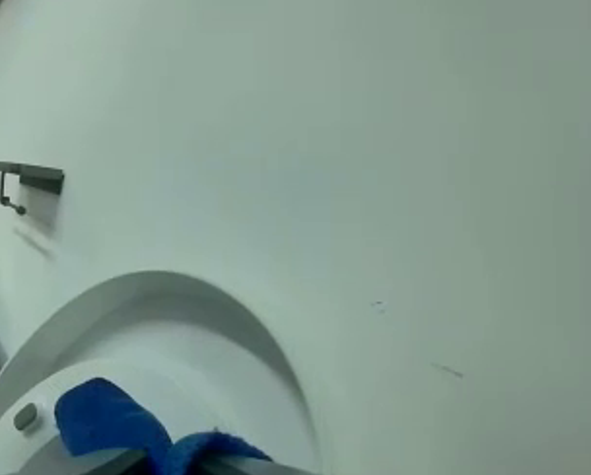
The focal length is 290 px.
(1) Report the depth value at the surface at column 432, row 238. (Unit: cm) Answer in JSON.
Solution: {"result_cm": 23.3}
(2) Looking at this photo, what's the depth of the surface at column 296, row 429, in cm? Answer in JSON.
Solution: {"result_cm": 18.1}
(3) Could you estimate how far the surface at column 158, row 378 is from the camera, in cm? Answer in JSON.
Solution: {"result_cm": 20.1}
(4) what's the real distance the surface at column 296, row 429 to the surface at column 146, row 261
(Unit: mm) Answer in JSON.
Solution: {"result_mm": 264}
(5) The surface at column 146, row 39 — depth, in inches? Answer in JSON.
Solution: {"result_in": 15.9}
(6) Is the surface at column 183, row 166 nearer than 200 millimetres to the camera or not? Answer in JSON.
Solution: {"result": false}
